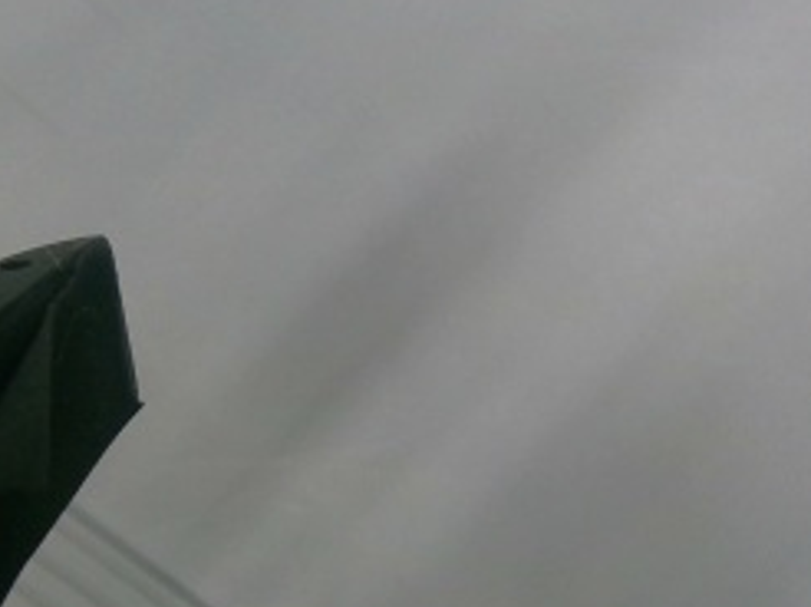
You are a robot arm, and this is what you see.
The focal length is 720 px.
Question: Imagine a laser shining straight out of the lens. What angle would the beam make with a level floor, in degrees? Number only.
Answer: 80

